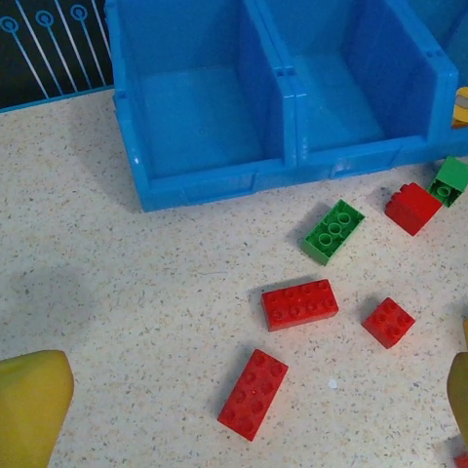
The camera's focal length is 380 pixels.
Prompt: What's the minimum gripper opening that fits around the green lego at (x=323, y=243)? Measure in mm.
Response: 30 millimeters or so.

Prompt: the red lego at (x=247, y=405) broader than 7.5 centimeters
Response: no

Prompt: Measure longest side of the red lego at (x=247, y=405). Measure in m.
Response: Approximately 0.06 meters.

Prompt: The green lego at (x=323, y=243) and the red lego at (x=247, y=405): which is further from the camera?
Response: It would be the green lego.

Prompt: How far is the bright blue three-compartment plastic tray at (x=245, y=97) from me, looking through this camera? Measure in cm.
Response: That's 48 centimeters.

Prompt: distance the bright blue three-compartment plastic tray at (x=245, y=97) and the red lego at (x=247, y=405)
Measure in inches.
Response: It's about 14 inches.

